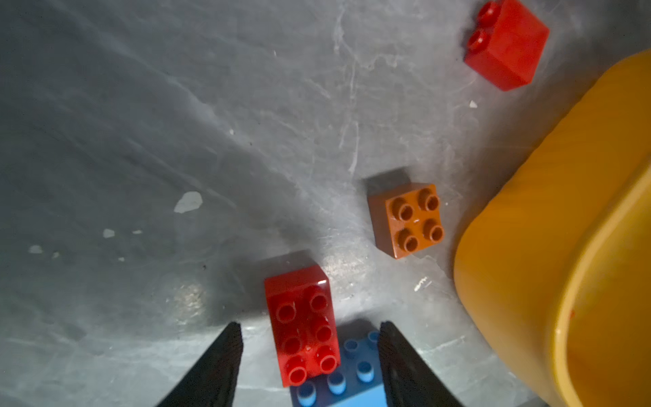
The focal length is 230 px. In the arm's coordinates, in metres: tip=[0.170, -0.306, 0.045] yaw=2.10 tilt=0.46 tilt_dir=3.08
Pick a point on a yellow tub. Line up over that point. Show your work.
Yellow tub: pixel (552, 263)
Going straight down, the gripper lands at: (302, 313)
Offset right in the picture ≈ 0.102 m
Offset up in the picture ≈ 0.027 m
Picture right, in the arm's axes = (cos(yaw), sin(yaw)) = (cos(2.10), sin(2.10)) = (-0.505, 0.863)
Picture up, in the arm's axes = (-sin(yaw), cos(yaw)) = (-0.863, -0.505)
Move = offset right × picture right + offset up × picture up = 0.102 × (-0.505, 0.863) + 0.027 × (-0.863, -0.505) = (-0.075, 0.074) m
New position = tip + move = (0.170, -0.306) + (-0.075, 0.074) = (0.095, -0.232) m
Distance to move = √((-0.075)² + 0.074²) = 0.105 m
Lined up already (within 0.02 m)? 0.105 ≥ 0.02, so no
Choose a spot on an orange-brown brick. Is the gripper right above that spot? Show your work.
Orange-brown brick: pixel (405, 218)
Going straight down, the gripper lands at: (302, 313)
Offset right in the picture ≈ 0.055 m
Offset up in the picture ≈ 0.042 m
Picture right, in the arm's axes = (cos(yaw), sin(yaw)) = (cos(2.10), sin(2.10)) = (-0.505, 0.863)
Picture up, in the arm's axes = (-sin(yaw), cos(yaw)) = (-0.863, -0.505)
Move = offset right × picture right + offset up × picture up = 0.055 × (-0.505, 0.863) + 0.042 × (-0.863, -0.505) = (-0.064, 0.026) m
New position = tip + move = (0.170, -0.306) + (-0.064, 0.026) = (0.106, -0.280) m
Distance to move = √((-0.064)² + 0.026²) = 0.069 m
Lined up (within 0.02 m)? 0.069 ≥ 0.02, so no
